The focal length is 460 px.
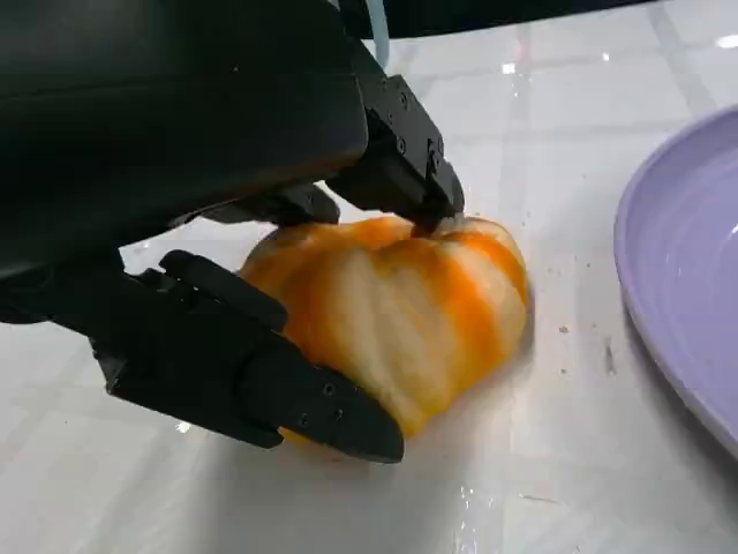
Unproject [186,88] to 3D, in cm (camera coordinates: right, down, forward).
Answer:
(-2.6, -2.7, 6.3)

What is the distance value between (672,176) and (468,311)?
0.101 metres

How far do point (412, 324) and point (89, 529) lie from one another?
12.4 cm

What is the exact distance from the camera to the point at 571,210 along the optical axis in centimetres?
19.5

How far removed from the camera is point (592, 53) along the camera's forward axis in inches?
11.78

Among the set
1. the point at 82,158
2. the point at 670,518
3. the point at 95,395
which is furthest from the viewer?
the point at 95,395

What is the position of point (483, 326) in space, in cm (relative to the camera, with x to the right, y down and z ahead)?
(3.2, 1.4, 13.6)

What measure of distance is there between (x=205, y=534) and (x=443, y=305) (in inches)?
3.89

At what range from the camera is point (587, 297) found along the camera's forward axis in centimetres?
16.3

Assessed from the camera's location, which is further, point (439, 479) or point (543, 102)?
point (543, 102)

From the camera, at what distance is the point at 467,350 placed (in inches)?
5.32

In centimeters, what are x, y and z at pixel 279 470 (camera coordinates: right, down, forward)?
(-3.0, 6.1, 14.3)

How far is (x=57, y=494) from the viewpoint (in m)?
0.155

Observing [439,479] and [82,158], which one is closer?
[82,158]

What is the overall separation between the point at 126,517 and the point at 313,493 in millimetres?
63

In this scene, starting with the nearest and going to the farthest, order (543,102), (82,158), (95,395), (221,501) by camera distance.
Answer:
(82,158), (221,501), (95,395), (543,102)

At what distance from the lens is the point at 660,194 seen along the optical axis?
165mm

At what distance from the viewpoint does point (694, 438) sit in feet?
0.400

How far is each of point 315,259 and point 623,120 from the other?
0.196 metres

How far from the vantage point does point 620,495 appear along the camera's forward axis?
0.116m

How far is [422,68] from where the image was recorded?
34.4 cm

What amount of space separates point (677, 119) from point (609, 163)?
0.050 meters

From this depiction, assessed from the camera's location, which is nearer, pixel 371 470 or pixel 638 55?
pixel 371 470
